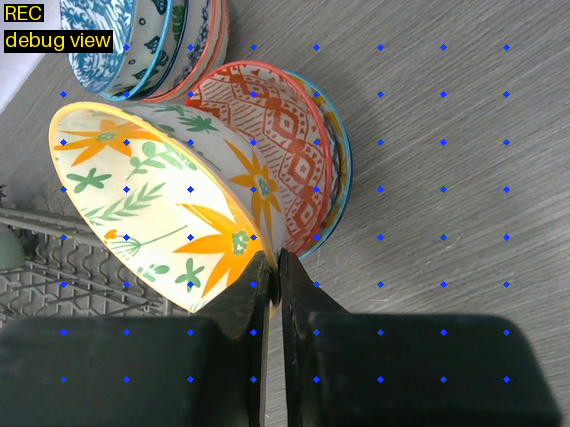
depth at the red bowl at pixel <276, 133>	0.23 metres
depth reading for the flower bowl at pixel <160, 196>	0.19 metres
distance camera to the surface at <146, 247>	0.19 metres
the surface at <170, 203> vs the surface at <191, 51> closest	the surface at <170, 203>
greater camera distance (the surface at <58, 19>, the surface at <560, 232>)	the surface at <58, 19>
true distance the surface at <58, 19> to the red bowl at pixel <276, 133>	0.37 metres
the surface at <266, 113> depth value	0.22 metres
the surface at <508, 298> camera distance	0.21 metres
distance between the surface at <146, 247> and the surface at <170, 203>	0.03 metres
